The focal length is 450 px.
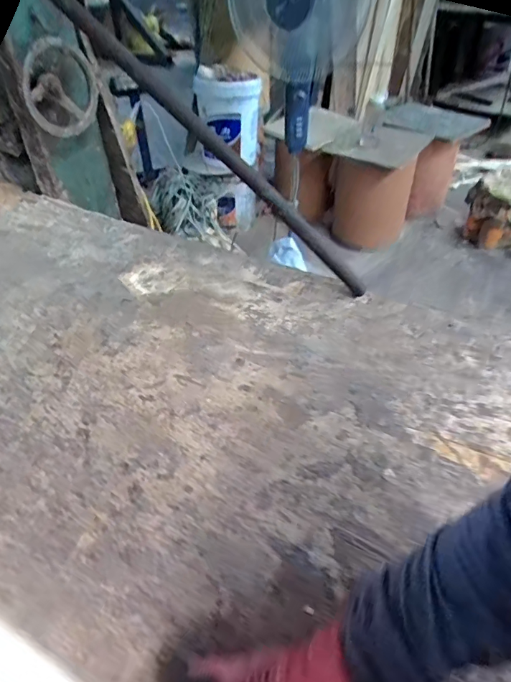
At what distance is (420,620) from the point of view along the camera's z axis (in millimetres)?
317

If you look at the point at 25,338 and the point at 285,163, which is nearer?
the point at 25,338

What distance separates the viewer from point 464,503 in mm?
480

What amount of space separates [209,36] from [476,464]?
1.88 meters

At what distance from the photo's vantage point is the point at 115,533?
46.7 cm

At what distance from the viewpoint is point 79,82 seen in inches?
34.42

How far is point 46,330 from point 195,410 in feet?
0.94

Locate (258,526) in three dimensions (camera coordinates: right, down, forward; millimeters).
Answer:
(3, 194, 468)

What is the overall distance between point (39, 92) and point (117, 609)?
85.8 centimetres

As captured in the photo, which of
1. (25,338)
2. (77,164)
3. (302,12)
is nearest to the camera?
(25,338)

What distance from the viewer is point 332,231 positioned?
254.3cm

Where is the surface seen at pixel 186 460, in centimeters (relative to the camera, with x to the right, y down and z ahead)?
(-8.0, 14.0, 52.5)

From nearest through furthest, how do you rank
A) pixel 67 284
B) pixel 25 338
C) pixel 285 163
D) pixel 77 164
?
pixel 25 338
pixel 67 284
pixel 77 164
pixel 285 163

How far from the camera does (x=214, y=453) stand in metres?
0.53

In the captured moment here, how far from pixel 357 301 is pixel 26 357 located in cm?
51.4

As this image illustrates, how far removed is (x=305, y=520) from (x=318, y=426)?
0.398 ft

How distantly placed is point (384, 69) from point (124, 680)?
2447 millimetres

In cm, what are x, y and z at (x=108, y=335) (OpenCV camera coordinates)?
(-22.3, -0.8, 68.1)

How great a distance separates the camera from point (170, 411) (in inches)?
22.73

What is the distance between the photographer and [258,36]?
1261 mm

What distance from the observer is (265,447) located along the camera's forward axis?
1.760ft

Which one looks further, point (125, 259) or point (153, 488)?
point (125, 259)

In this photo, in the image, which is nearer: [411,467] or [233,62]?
[411,467]
